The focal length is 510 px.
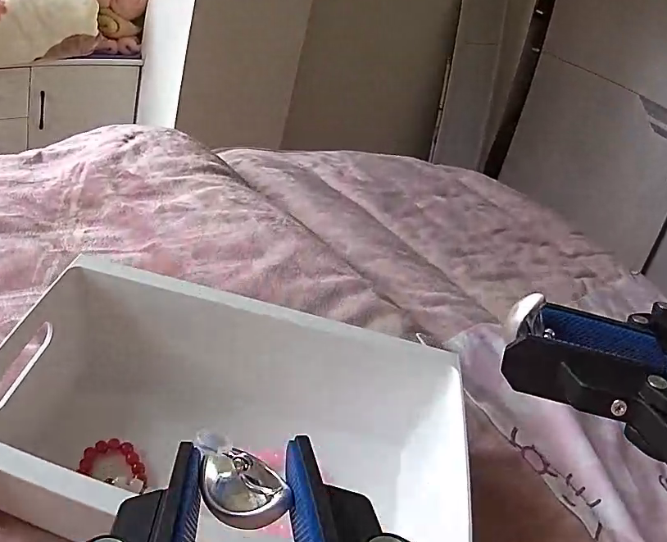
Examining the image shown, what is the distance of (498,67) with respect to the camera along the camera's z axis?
7.394 ft

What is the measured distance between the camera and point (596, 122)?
2095 mm

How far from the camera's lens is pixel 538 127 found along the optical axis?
92.81 inches

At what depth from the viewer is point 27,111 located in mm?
1318

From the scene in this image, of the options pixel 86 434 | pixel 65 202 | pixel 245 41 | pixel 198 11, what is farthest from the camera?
pixel 245 41

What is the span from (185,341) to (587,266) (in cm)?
95.4

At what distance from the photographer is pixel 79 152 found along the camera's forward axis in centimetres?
64.9

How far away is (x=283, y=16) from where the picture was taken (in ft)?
4.50

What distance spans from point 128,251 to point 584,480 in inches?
20.25

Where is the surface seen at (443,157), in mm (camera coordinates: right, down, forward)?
(521, -525, 2268)

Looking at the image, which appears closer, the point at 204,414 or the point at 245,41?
the point at 204,414

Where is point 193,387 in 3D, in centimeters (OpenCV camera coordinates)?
(-10.8, 9.1, 37.5)

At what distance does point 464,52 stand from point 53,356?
215.1 cm

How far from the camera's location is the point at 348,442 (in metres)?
0.38

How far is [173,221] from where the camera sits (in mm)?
540

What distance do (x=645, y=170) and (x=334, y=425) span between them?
7.207ft

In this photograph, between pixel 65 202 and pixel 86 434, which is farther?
pixel 65 202

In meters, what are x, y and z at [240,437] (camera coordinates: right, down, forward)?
(-0.069, 0.126, 0.364)

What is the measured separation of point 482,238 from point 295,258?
544 mm

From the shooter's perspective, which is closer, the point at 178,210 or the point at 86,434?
the point at 86,434

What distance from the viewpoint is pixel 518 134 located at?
8.064 feet

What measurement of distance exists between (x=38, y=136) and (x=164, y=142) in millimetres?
1000

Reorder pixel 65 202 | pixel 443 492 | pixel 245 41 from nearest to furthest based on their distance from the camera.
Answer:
pixel 443 492, pixel 65 202, pixel 245 41
